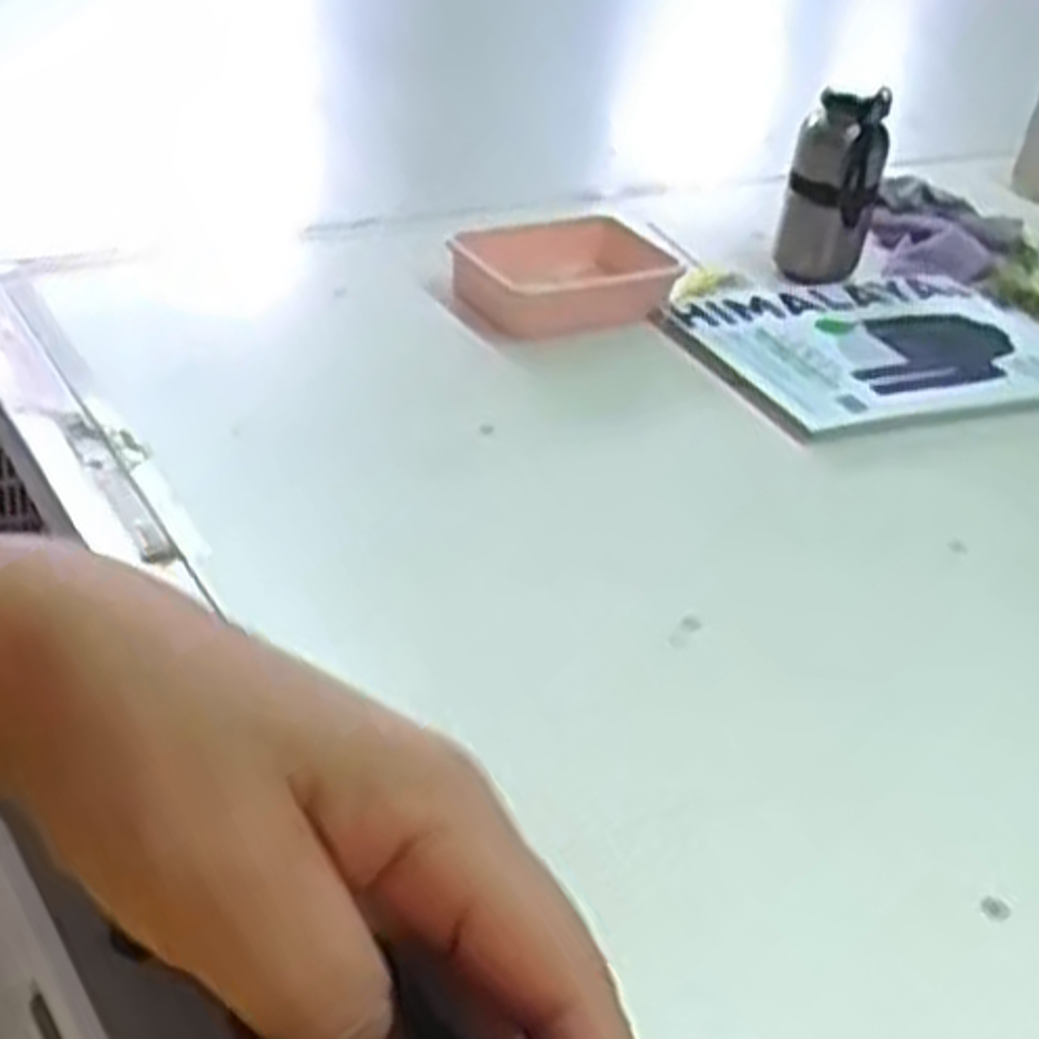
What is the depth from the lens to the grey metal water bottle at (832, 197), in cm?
131.0
